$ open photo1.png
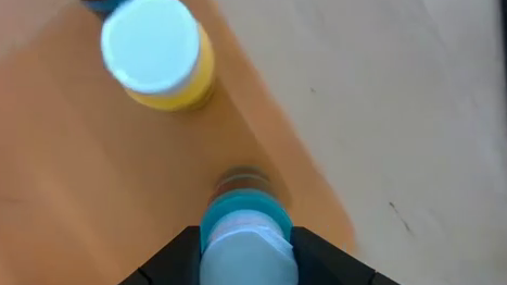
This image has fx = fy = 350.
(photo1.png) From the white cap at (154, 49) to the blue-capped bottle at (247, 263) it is 2.4 inches.
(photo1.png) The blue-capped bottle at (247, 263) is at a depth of 3.6 inches.
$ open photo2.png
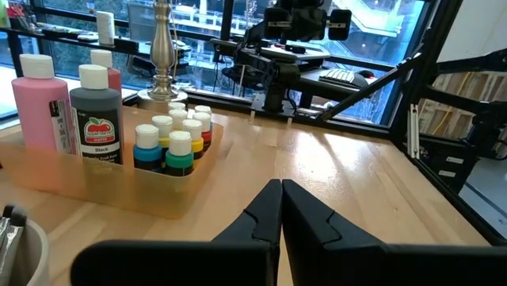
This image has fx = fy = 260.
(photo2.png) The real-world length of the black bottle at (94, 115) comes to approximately 4.2 inches.
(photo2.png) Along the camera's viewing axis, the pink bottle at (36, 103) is 11.1 inches out.
